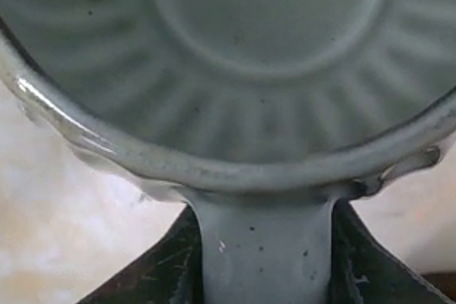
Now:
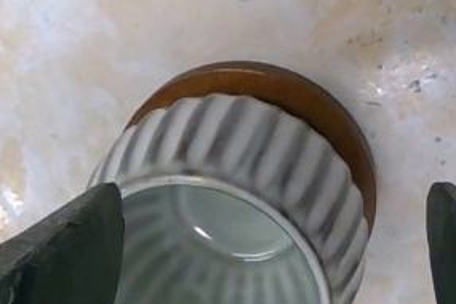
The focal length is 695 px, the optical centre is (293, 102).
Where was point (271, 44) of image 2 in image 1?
out of view
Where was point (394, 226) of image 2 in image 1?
out of view
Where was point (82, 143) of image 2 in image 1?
out of view
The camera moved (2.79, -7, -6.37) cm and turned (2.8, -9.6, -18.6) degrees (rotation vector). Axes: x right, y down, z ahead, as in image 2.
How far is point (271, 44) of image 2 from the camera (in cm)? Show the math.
In image 1: out of view, so can't triangulate
Estimated depth ≈ 27.1 cm
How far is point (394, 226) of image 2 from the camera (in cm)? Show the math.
In image 1: out of view, so can't triangulate
Estimated depth ≈ 29.0 cm
